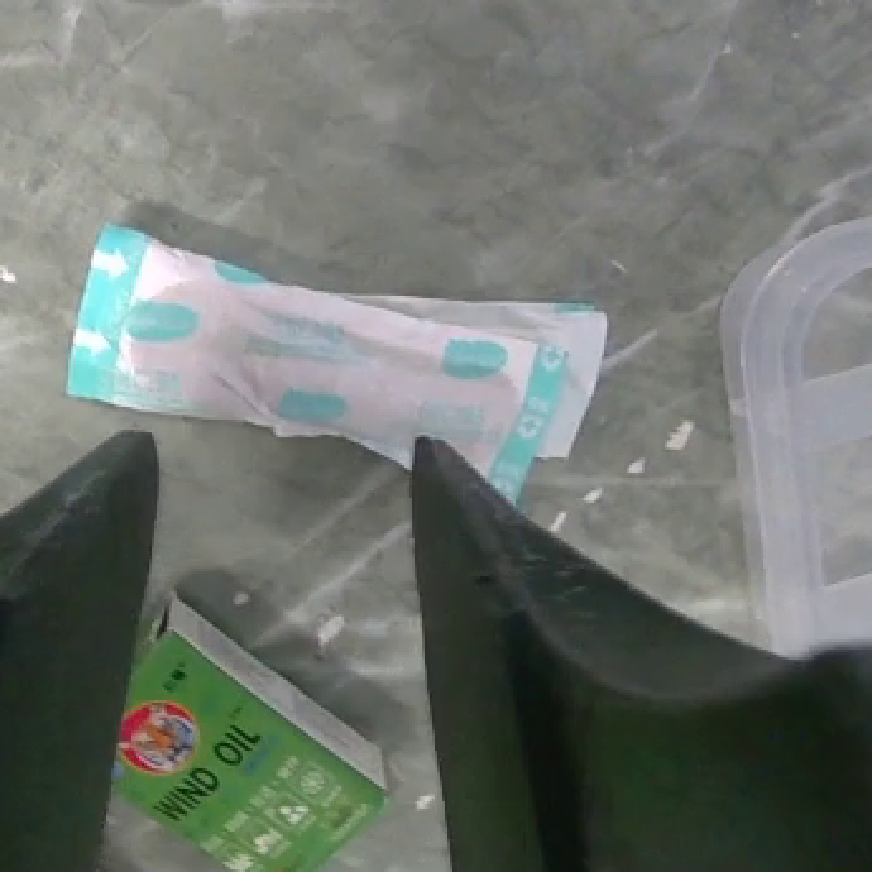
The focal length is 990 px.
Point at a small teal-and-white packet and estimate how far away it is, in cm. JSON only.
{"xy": [185, 334], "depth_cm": 18.4}
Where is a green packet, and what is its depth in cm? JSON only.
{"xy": [231, 754], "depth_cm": 18.3}
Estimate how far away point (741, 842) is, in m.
0.044
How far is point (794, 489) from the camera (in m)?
0.210
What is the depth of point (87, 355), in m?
0.183
